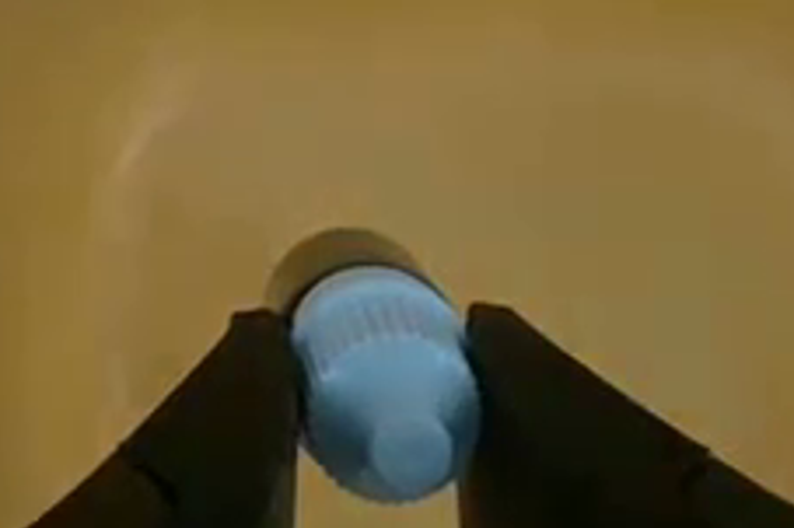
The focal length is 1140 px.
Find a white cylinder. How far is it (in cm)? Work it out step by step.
Location: (390, 428)
Endpoints: (373, 268), (402, 501)
Apparent size = sqrt((402 - 373)**2 + (501 - 268)**2) = 235 px
Real size ~ 1.9 cm
Distance from the camera = focal length * real size / apparent size = 1140 * 1.9 / 235 = 9.2 cm
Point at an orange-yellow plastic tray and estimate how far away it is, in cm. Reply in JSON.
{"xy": [778, 110], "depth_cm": 17.2}
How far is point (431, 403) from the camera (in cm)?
8.9
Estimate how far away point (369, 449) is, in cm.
8.8
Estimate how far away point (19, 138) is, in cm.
15.7
